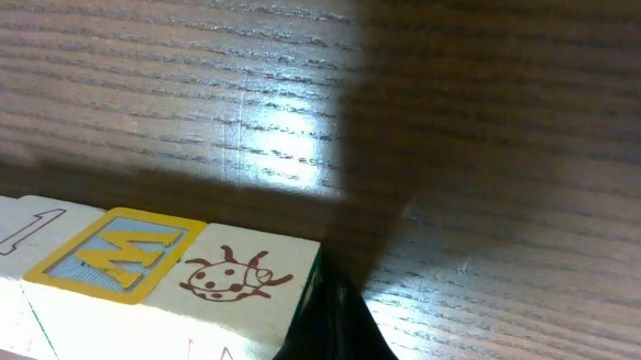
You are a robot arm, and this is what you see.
Give the 3D distance separating pixel (209, 202) and pixel (313, 60).
(a) 2.6 centimeters
(b) 4.6 centimeters
(c) 1.5 centimeters
(d) 0.8 centimeters
(b) 4.6 centimeters
In this picture, how far from the camera is pixel (103, 167)?
(a) 5.5 centimeters
(b) 3.1 centimeters
(c) 16.4 centimeters
(d) 9.5 centimeters
(d) 9.5 centimeters
How far does the camera sit from pixel (108, 107)?
(a) 16.7 centimeters
(b) 8.5 centimeters
(c) 32.9 centimeters
(b) 8.5 centimeters
